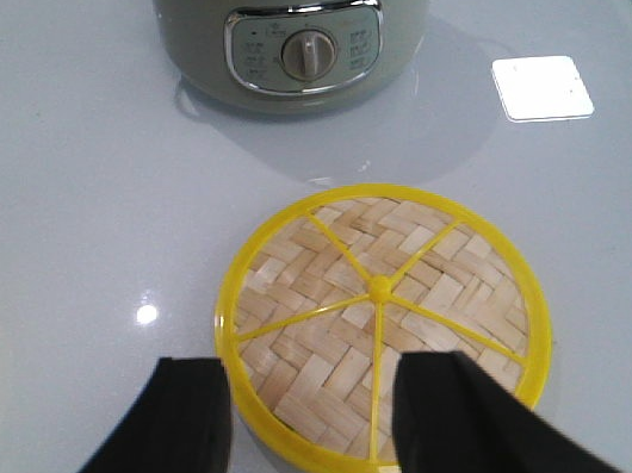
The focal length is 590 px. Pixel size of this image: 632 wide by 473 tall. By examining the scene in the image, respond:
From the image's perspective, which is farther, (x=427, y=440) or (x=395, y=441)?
(x=395, y=441)

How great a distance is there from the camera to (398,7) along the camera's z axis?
0.462 metres

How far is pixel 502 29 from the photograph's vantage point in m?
0.601

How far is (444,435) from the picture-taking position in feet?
0.294

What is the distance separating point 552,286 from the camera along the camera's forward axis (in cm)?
42.9

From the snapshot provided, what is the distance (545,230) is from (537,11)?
11.12 inches

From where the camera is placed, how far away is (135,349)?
0.403m

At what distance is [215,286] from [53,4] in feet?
1.357

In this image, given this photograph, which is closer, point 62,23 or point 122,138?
point 122,138

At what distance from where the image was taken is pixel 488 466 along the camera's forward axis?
83 mm

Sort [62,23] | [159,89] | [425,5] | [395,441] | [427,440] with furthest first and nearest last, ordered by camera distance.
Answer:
[62,23], [159,89], [425,5], [395,441], [427,440]

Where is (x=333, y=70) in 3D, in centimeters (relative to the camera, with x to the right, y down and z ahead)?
(1.3, -12.9, 46.0)

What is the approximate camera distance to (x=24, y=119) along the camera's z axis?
535 millimetres

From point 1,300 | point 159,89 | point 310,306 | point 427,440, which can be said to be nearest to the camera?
point 427,440

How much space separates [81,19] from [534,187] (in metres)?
0.486

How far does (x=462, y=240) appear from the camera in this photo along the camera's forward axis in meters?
0.418

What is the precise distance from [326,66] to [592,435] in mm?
312

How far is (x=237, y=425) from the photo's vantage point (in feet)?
1.224

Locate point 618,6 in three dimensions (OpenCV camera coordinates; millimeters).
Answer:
(312, -237, 620)

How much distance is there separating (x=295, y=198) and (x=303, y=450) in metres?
0.207

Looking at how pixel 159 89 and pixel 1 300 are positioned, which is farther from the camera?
pixel 159 89

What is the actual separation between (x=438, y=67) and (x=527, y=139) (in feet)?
0.384

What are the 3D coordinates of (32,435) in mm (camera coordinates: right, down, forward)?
(-179, 126, 369)
